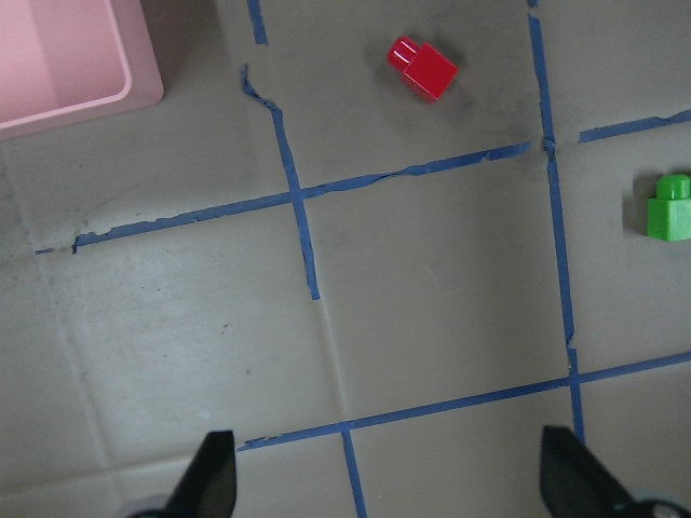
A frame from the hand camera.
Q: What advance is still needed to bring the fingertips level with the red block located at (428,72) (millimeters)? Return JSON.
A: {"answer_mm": 281}
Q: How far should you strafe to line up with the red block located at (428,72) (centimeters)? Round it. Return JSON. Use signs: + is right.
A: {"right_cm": 5}
